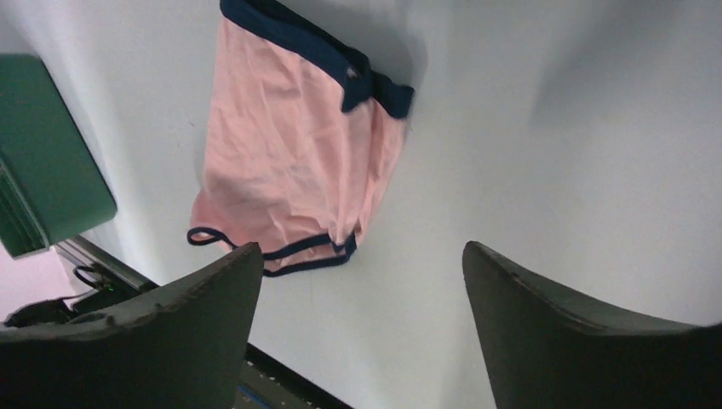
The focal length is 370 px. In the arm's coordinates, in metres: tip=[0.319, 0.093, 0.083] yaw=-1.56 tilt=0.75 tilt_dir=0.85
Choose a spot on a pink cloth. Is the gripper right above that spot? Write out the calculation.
Pink cloth: pixel (301, 158)
Spot straight below the gripper: (435, 195)
Error right in the picture ≈ -0.094 m
Error up in the picture ≈ 0.007 m
Picture right, in the arm's axes = (cos(yaw), sin(yaw)) = (cos(-1.56), sin(-1.56)) = (0.011, -1.000)
Picture up, in the arm's axes = (-sin(yaw), cos(yaw)) = (1.000, 0.011)
Move = error right × picture right + error up × picture up = -0.094 × (0.011, -1.000) + 0.007 × (1.000, 0.011) = (0.006, 0.094) m
Goal = tip + move = (0.319, 0.093) + (0.006, 0.094) = (0.325, 0.187) m
Distance to move = √(0.006² + 0.094²) = 0.094 m
Lined up (within 0.02 m)? 0.094 ≥ 0.02, so no
